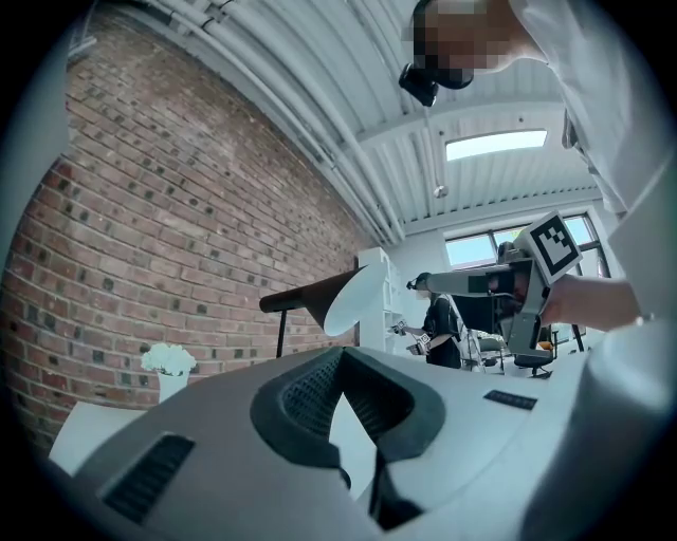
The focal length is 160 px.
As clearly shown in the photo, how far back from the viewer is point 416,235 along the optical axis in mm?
2685

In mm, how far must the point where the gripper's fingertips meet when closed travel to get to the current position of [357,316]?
196

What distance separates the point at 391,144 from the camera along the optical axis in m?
1.451

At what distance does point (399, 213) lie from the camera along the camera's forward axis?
8.435 ft

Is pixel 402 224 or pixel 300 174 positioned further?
pixel 402 224

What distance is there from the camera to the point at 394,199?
224.5cm

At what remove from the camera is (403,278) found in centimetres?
257.3

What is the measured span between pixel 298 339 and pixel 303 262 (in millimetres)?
497

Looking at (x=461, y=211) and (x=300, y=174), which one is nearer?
(x=300, y=174)

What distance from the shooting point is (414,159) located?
1593 mm

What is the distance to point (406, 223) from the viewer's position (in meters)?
2.762

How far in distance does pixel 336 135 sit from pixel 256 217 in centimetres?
130.8

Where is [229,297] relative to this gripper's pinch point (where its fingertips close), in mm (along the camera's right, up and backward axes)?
(-487, -72, -496)

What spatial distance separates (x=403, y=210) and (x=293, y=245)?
2.169m

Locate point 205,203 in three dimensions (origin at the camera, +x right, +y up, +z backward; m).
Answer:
(-0.584, 0.285, -0.548)

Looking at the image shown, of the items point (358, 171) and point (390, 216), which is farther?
point (390, 216)

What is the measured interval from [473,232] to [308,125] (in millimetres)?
3016

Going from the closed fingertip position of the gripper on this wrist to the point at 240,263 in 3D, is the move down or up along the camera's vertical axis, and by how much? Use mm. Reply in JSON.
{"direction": "up", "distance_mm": 77}

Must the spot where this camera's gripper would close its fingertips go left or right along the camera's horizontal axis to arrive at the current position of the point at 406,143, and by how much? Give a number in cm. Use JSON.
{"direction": "right", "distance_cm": 72.4}

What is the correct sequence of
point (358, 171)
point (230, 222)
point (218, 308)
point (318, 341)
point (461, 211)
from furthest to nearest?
point (461, 211) → point (358, 171) → point (318, 341) → point (230, 222) → point (218, 308)

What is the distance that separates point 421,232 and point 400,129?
6.200 feet

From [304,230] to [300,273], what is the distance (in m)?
0.316

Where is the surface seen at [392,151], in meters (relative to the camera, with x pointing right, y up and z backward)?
(0.605, 1.338, -1.537)

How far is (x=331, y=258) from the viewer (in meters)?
1.371

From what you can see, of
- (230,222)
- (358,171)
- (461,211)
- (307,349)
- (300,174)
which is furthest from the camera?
(461,211)

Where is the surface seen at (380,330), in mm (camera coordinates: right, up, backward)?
(368, -563, -1379)

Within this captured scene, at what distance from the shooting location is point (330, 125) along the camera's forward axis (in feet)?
4.116
